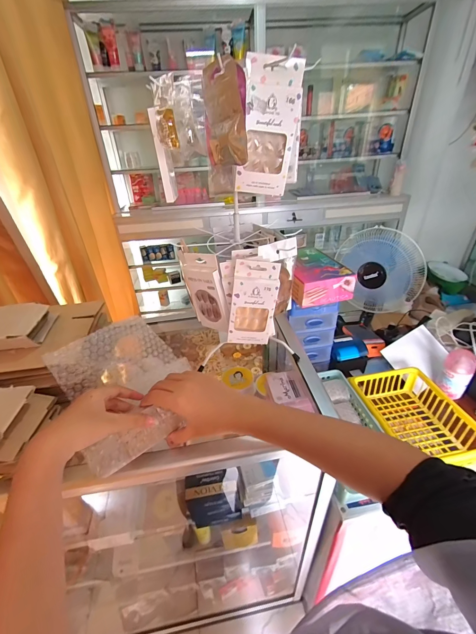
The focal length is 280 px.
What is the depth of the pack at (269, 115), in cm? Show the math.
Edge pixels: (277, 55), (264, 195)
True size ≈ 17.5 cm
Size in the image = sqrt((277 - 264)^2 + (195 - 55)^2) = 141 px
Depth = focal length * true size / size in the image = 280 * 17.5 / 141 = 34.8 cm
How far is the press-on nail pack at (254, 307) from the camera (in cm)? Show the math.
Edge pixels: (258, 260), (249, 344)
True size ≈ 13.4 cm
Size in the image = sqrt((258 - 249)^2 + (344 - 260)^2) = 84 px
Depth = focal length * true size / size in the image = 280 * 13.4 / 84 = 44.7 cm
